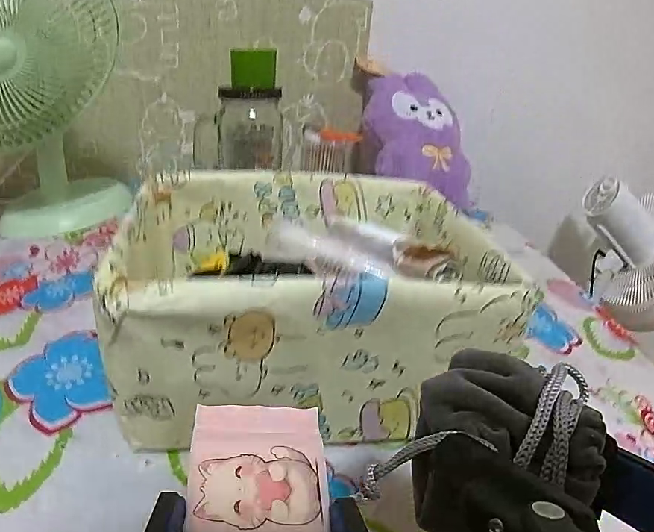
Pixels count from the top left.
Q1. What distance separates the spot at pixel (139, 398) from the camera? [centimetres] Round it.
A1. About 18cm.

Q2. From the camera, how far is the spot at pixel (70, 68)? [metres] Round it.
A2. About 0.35m.

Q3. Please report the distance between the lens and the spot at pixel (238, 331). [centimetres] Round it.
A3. About 17cm.

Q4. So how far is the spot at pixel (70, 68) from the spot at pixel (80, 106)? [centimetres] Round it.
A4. About 5cm.

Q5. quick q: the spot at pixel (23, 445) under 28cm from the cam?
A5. Yes.

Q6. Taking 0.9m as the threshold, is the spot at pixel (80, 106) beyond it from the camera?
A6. No.

